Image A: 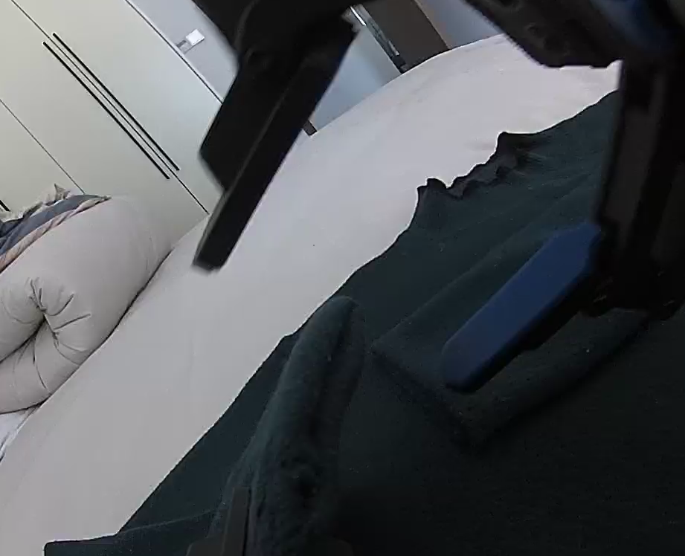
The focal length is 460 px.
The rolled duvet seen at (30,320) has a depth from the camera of thirty-three inches.
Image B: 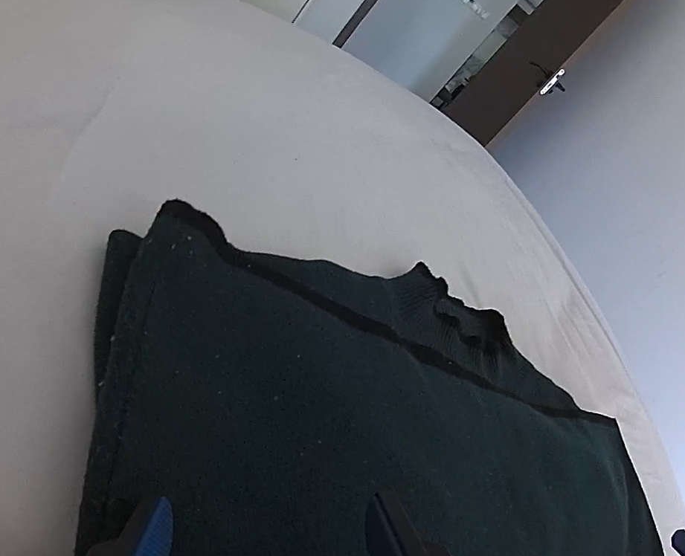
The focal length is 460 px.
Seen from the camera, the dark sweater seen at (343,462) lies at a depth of seven inches.
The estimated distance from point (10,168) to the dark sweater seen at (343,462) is nine inches.
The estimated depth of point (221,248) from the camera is eight inches.
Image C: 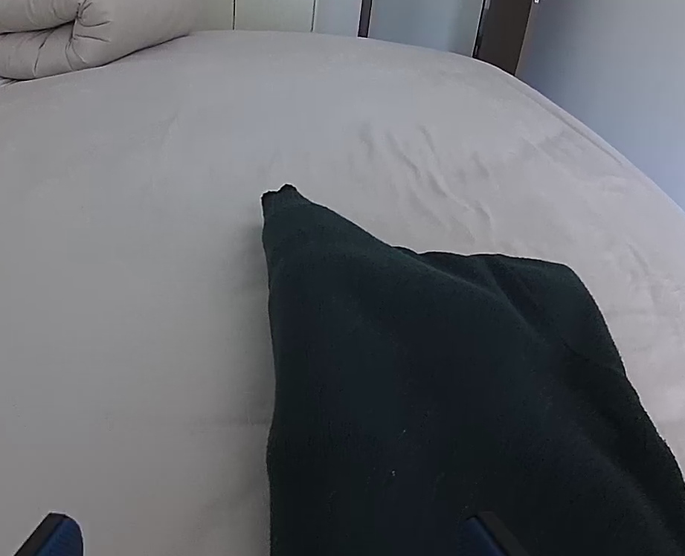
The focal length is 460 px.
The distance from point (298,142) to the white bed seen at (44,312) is fourteen inches.
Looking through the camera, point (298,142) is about twenty-one inches away.
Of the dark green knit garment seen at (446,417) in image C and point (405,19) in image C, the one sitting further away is point (405,19) in image C.
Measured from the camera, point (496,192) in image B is thirty-five inches away.
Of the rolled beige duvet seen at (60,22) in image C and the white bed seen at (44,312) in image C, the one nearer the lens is the white bed.
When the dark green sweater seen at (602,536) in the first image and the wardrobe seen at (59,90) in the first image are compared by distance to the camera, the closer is the dark green sweater.
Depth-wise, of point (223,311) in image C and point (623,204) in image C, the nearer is point (223,311) in image C.
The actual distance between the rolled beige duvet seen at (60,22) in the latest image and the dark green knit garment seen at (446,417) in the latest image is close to forty-eight inches.
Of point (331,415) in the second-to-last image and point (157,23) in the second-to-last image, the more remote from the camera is point (157,23) in the second-to-last image.
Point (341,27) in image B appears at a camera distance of ninety-three inches.
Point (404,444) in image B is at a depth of eight inches.
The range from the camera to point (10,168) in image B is eight inches.
